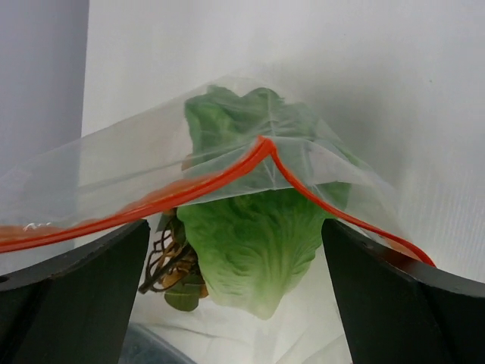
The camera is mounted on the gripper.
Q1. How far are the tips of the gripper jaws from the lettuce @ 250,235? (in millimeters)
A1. 43 millimeters

